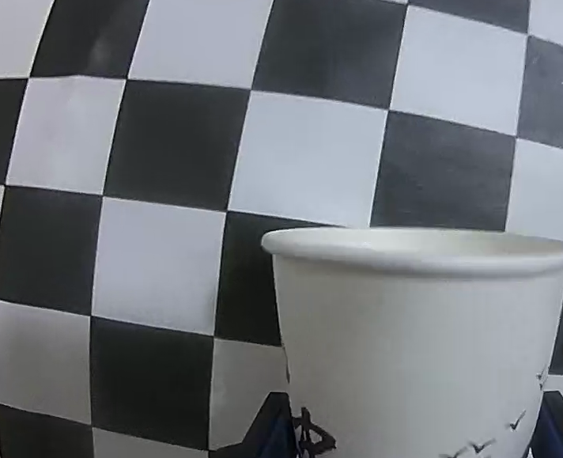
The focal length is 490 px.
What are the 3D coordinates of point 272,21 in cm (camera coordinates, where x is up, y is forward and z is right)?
(6.6, 14.7, -0.6)

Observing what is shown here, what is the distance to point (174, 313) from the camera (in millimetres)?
147

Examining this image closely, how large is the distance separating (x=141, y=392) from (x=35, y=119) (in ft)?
0.323

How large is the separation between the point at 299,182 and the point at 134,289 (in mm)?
61

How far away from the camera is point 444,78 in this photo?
5.63 inches

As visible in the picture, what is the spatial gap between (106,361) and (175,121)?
79 millimetres

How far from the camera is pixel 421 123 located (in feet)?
0.469

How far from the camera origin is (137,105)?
14.9 centimetres

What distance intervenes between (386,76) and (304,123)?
29 mm

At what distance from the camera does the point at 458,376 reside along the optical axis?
0.076m

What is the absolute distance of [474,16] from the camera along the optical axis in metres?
0.143

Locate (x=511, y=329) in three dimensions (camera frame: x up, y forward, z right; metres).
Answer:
(-0.017, 0.076, 0.040)

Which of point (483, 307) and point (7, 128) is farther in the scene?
point (7, 128)

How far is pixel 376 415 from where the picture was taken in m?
0.081

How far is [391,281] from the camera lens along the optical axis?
76 mm

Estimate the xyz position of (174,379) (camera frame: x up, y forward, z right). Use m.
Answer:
(-0.046, 0.147, -0.036)

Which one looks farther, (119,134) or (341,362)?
(119,134)

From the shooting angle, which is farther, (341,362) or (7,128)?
(7,128)

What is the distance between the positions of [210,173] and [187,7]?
5.8cm

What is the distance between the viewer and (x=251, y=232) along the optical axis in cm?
14.6

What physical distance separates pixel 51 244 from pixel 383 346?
121 mm
